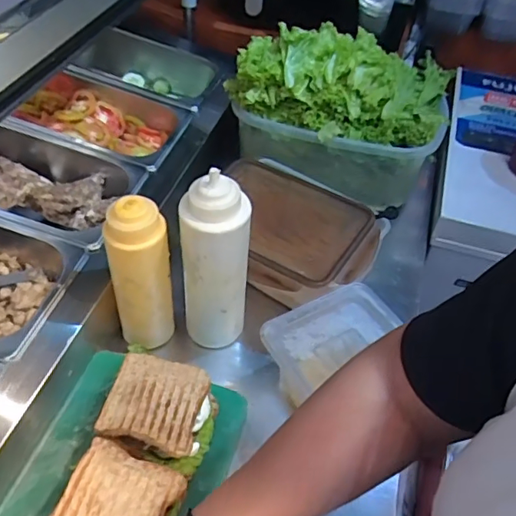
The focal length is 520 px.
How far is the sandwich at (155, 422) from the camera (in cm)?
55.7
